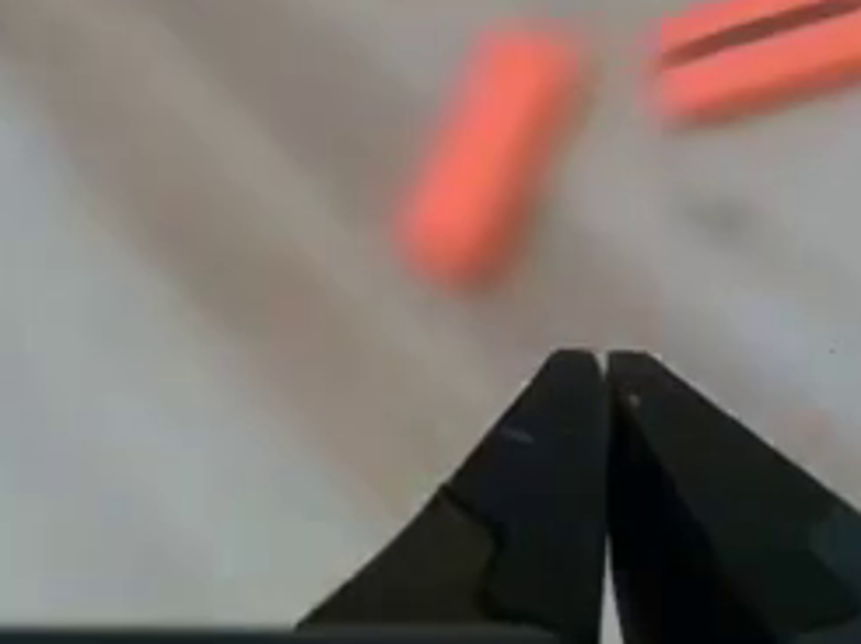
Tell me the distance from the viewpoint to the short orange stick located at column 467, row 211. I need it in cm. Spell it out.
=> Twenty-five centimetres
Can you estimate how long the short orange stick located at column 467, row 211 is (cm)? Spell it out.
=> Six centimetres
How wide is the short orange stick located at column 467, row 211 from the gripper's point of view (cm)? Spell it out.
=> Three centimetres
